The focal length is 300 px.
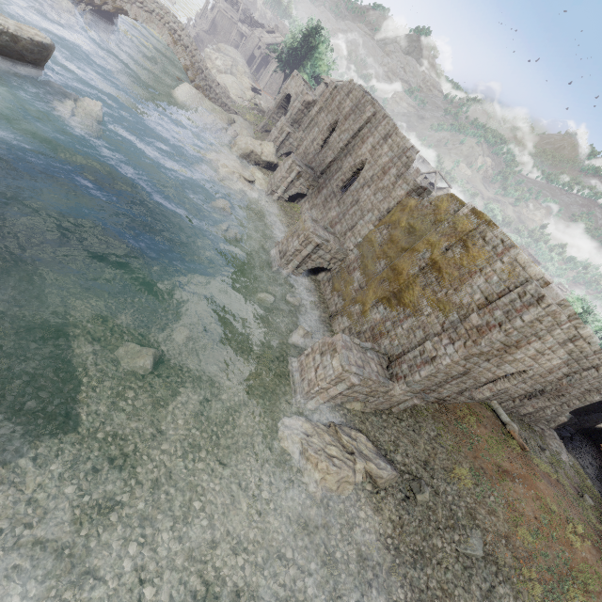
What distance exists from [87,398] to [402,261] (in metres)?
14.3

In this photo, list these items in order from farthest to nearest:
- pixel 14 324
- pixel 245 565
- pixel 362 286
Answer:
1. pixel 362 286
2. pixel 14 324
3. pixel 245 565

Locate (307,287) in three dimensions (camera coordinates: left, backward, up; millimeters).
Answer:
(-406, -19984, 906)

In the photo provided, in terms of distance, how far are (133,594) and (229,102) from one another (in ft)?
143

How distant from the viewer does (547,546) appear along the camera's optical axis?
12.8 m

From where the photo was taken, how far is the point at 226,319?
1466cm

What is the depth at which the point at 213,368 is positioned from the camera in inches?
484

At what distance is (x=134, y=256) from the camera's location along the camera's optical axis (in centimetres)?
1415

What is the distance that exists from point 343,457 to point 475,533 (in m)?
6.75

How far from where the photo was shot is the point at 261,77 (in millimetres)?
60656

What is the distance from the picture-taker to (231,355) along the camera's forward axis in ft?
43.6

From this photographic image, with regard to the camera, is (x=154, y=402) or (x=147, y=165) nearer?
(x=154, y=402)

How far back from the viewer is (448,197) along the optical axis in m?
15.1

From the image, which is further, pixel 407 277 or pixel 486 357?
pixel 407 277

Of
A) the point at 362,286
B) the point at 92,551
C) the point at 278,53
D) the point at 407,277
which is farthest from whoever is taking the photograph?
the point at 278,53

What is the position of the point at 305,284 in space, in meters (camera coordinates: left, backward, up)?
(-0.28, -20.09, 1.10)

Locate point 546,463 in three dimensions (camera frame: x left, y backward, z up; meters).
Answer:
(-13.94, -17.12, -9.23)

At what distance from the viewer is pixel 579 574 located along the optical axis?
12391mm

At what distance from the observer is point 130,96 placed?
24828 millimetres

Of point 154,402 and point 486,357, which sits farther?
point 486,357

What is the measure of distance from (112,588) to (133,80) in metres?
34.8

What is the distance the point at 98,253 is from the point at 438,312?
15.2 metres

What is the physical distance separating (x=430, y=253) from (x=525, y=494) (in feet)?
39.5
